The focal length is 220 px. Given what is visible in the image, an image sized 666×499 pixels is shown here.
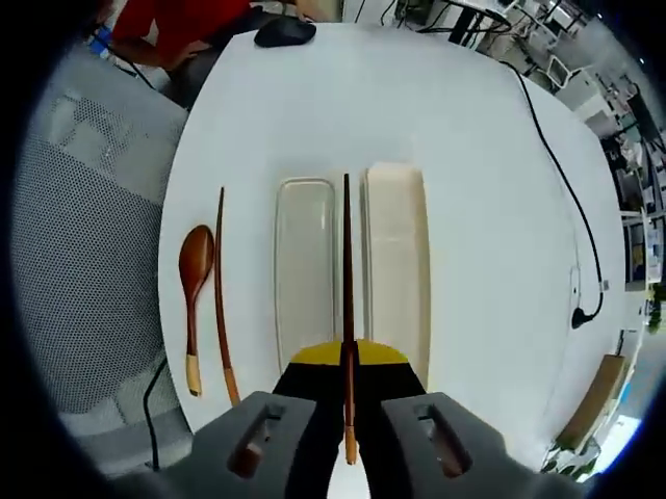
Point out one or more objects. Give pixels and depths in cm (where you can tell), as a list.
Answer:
- clear tray [305,270]
- cream lid [396,265]: 18.4 cm
- white table [489,155]: 21.9 cm
- brown wooden spoon [194,291]: 17.0 cm

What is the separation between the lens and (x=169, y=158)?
0.198m

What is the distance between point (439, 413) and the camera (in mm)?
49

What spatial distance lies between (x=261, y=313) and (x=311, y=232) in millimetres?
86

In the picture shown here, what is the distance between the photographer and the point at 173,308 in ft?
0.567

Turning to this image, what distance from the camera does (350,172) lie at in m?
0.203

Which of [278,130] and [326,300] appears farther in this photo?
[278,130]

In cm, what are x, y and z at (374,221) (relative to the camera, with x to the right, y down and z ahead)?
(2.6, -1.9, 19.2)

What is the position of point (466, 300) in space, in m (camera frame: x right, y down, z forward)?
(0.124, 0.058, 0.193)

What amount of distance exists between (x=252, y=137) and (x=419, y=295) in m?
0.230

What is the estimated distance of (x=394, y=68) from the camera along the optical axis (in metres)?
0.230

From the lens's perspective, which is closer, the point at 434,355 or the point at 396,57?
the point at 434,355

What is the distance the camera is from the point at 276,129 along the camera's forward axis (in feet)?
0.673

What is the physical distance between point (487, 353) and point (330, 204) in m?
0.237

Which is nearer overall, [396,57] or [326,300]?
[326,300]

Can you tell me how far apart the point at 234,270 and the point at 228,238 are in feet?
0.102

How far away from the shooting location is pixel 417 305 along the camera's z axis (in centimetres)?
17.8

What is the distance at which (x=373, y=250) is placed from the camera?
0.625 ft
